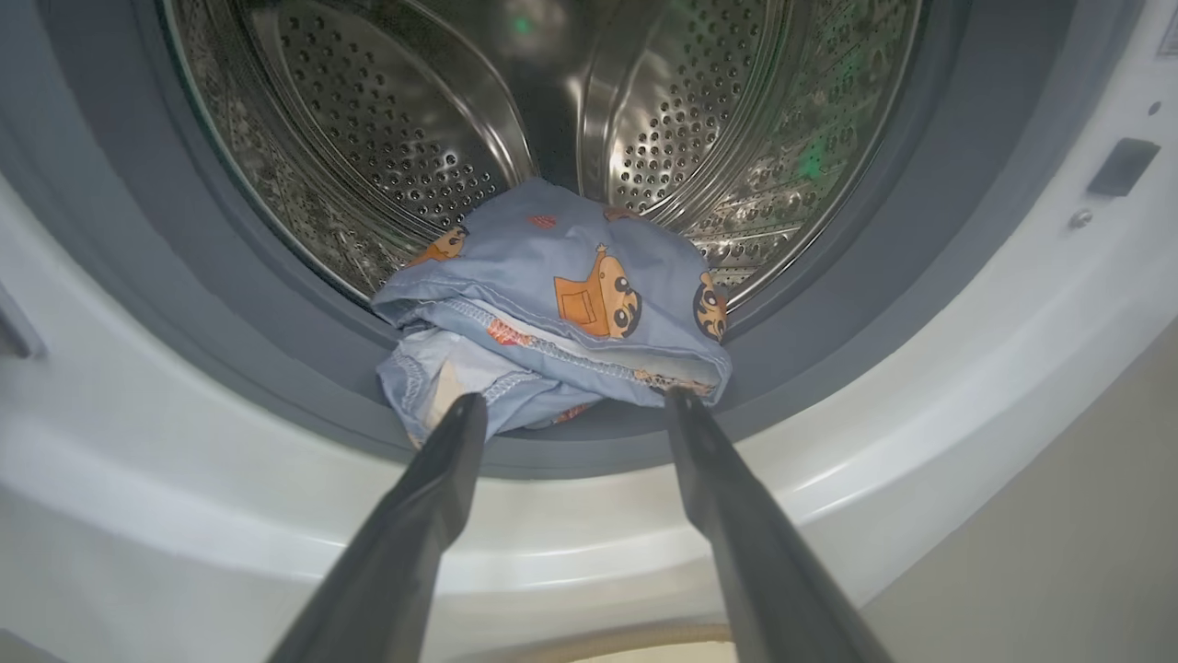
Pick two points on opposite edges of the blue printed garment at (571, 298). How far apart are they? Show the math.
Actual span ≈ 16.4 cm
Edges: (393, 324), (711, 278)
Apparent span = √((711 - 393)² + (324 - 278)²) = 321 px
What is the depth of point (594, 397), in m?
0.203
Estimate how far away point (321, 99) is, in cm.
41.8
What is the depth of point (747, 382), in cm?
22.4
